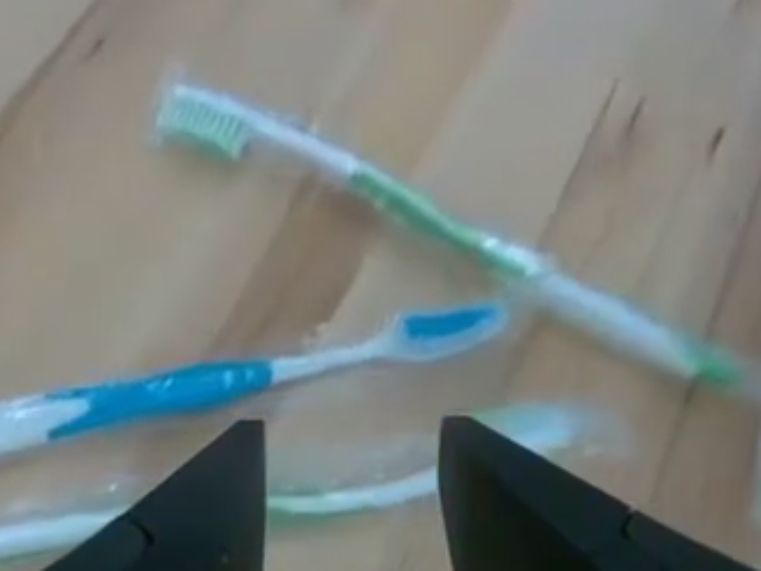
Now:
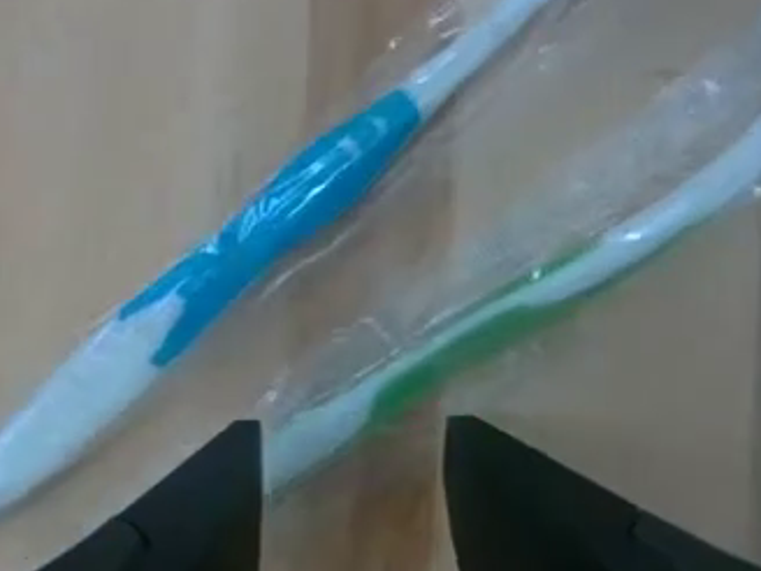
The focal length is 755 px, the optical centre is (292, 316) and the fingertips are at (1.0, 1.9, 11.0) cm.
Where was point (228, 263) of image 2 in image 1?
[126, 401]
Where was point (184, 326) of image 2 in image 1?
[77, 422]
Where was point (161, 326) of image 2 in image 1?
[64, 415]
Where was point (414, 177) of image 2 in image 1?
[250, 411]
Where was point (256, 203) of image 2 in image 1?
[158, 377]
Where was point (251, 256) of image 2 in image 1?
[141, 405]
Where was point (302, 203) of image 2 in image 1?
[186, 392]
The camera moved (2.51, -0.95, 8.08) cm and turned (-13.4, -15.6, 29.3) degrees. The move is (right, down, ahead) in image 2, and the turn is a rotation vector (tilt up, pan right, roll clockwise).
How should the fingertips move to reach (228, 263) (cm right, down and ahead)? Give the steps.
In image 1: (126, 401)
Lens distortion: small
Corrected for the turn = (126, 401) rotated by (13.4, 15.6, -29.3) degrees = (344, 248)
Disparity in x = 344 - 228 = 116 px
Pixels from centre = 344 - 292 = 52 px
Depth = (focal length * move right - pixels from centre * move ahead) / disparity = (755 * 2.51 - 52 * 8.08) / 116 = (1895.05 - 420.16) / 116 = 1474.89 / 116 = 12.7 cm
Right of the camera = (x - centre x) * depth / focal length = (228 - 292) * 12.7 / 755 = -1.1 cm
Down from the camera = (y - centre y) * depth / focal length = (263 - 316) * 12.7 / 755 = -0.9 cm
Offset = (right, down, depth) - fingertips = (-1.1, -0.9, 12.7) - (1.0, 1.9, 11.0) = (-2.1, -2.8, 1.7) cm
Would the fingertips close on that exact spot? no
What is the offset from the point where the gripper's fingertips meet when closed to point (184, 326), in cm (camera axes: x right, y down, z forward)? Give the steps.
In image 1: (77, 422)
Lens distortion: small
Corrected for the turn = (77, 422) rotated by (13.4, 15.6, -29.3) degrees = (314, 287)
Disparity in x = 314 - 184 = 130 px
Pixels from centre = 314 - 292 = 22 px
Depth = (focal length * move right - pixels from centre * move ahead) / disparity = (755 * 2.51 - 22 * 8.08) / 130 = (1895.05 - 177.76) / 130 = 1717.29 / 130 = 13.2 cm
Right of the camera = (x - centre x) * depth / focal length = (184 - 292) * 13.2 / 755 = -1.9 cm
Down from the camera = (y - centre y) * depth / focal length = (326 - 316) * 13.2 / 755 = 0.2 cm
Offset = (right, down, depth) - fingertips = (-1.9, 0.2, 13.2) - (1.0, 1.9, 11.0) = (-2.9, -1.7, 2.2) cm
Would the fingertips close on that exact spot? no
